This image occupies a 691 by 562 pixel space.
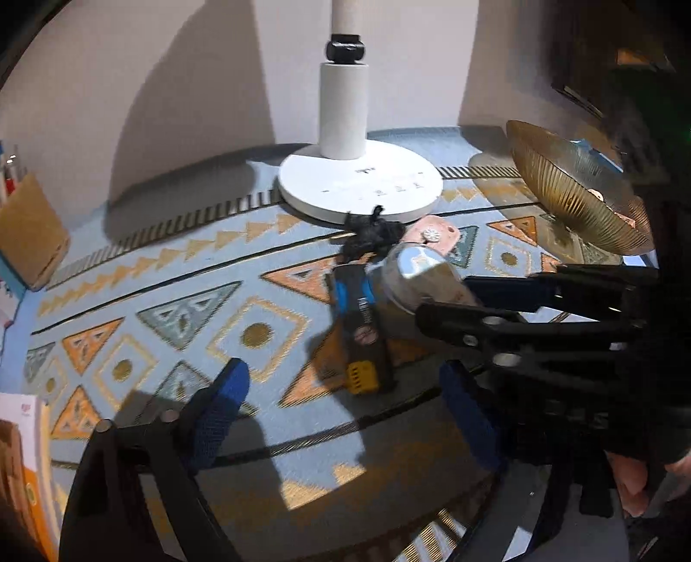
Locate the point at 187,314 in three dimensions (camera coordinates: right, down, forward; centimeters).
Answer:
(-10.1, 1.7, 15.1)

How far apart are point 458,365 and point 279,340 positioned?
94 millimetres

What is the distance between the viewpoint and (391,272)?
136mm

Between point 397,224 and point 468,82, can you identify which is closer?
point 397,224

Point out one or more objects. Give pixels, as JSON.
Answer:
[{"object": "dish", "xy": [574, 190]}]

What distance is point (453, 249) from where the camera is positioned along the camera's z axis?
0.630ft

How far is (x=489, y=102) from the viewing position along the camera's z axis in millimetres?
297

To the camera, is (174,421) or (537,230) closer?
(174,421)

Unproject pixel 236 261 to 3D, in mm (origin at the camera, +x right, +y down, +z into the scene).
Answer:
(-76, -20, 180)

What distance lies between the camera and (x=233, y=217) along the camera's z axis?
0.212 metres

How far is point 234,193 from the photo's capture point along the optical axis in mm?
236

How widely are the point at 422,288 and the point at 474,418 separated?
0.072m

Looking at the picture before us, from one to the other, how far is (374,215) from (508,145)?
0.372m

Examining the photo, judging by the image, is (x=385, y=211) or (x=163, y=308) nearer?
(x=163, y=308)

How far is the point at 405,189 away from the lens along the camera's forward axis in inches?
8.36

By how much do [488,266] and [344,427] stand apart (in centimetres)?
15.4

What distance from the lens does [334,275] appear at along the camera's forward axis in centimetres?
16.1

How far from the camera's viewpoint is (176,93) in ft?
0.603
